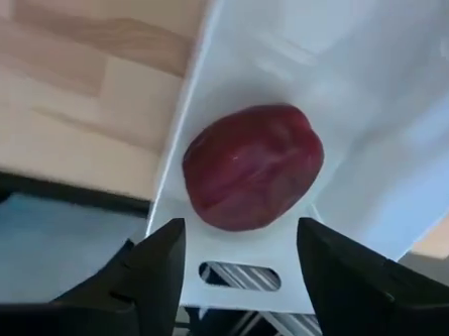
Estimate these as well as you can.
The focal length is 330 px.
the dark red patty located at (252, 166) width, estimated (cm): 8
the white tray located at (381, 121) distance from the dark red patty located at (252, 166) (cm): 10
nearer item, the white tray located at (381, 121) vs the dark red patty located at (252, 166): dark red patty
